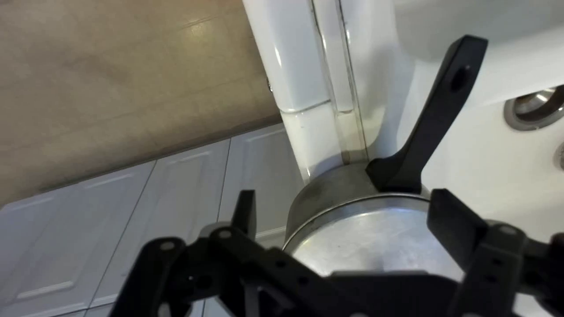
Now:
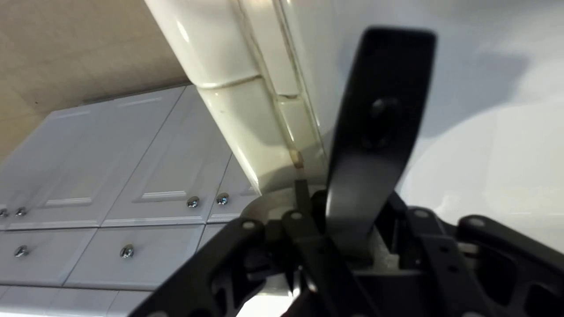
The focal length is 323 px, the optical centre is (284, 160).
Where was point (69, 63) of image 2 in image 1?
[28, 152]
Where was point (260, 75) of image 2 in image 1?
[329, 99]
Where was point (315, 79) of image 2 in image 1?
[364, 98]
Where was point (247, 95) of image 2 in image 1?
[320, 114]
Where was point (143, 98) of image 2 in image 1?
[113, 177]
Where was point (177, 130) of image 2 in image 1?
[157, 200]
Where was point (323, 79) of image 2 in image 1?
[368, 97]
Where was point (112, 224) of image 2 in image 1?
[104, 301]
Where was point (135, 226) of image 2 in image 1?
hidden
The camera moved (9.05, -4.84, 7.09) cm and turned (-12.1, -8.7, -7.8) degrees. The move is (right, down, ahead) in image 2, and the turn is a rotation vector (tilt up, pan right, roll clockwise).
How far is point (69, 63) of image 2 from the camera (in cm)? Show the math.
In image 1: (28, 152)
Lens distortion: small
Corrected for the turn = (28, 152) rotated by (12.1, 8.7, 7.8) degrees = (100, 57)
Parallax in x = 100 − 69 = 31 px
Pixels from centre = 100 − 284 = -184 px
Depth = (focal length × move right − pixels from centre × move ahead) / parallax = (323 × 9.05 − (-184) × 7.09) / 31 = (2923.15 − (-1304.56)) / 31 = 4227.71 / 31 = 136.4 cm
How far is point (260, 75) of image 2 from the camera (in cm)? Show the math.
In image 1: (329, 99)
Lens distortion: small
Corrected for the turn = (329, 99) rotated by (12.1, 8.7, 7.8) degrees = (399, 32)
Parallax in x = 399 − 260 = 139 px
Pixels from centre = 399 − 284 = 115 px
Depth = (focal length × move right − pixels from centre × move ahead) / parallax = (323 × 9.05 − 115 × 7.09) / 139 = (2923.15 − 815.35) / 139 = 2107.8 / 139 = 15.2 cm
